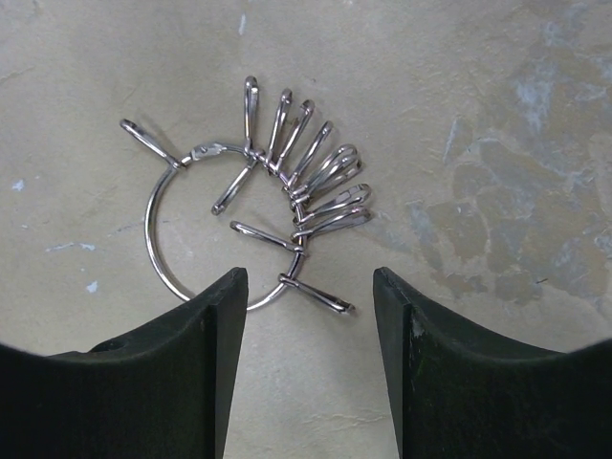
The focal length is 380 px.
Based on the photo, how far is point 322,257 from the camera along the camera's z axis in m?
0.18

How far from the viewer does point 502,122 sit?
0.540ft

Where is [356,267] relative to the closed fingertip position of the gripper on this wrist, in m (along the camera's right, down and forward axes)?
(0.022, 0.000, 0.028)

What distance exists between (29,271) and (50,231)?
2.6 centimetres

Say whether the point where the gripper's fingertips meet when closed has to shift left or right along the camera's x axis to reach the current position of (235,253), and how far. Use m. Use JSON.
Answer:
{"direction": "left", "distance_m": 0.037}

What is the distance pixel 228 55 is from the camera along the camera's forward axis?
18.4cm

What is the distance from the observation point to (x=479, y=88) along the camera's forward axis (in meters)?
0.17

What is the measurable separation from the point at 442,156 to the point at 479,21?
6.1cm

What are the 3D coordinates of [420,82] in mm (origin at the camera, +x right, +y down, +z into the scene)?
(49, -69, 170)

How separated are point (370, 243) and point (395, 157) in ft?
0.14

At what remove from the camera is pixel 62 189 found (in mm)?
203

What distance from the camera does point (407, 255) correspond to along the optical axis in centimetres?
17.4

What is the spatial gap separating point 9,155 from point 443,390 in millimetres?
249

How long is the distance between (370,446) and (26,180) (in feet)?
0.76

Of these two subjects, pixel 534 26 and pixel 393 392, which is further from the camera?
pixel 534 26

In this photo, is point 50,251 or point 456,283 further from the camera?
point 50,251

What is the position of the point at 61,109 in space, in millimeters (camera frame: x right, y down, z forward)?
(-136, -68, 201)

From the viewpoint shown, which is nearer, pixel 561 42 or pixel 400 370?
pixel 400 370

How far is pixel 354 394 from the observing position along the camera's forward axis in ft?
0.59

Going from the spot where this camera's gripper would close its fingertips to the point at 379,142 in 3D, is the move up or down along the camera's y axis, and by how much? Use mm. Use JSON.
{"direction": "up", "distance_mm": 59}

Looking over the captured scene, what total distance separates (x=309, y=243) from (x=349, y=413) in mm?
85

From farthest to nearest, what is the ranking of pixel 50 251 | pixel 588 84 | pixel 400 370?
pixel 50 251
pixel 588 84
pixel 400 370

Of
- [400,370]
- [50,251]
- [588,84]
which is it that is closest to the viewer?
[400,370]

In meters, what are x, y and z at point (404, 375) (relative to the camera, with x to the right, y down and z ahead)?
(0.025, 0.037, 0.099)

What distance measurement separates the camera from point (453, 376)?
0.07 meters

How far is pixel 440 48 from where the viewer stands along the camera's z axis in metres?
0.17

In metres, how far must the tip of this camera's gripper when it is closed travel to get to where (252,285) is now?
0.05
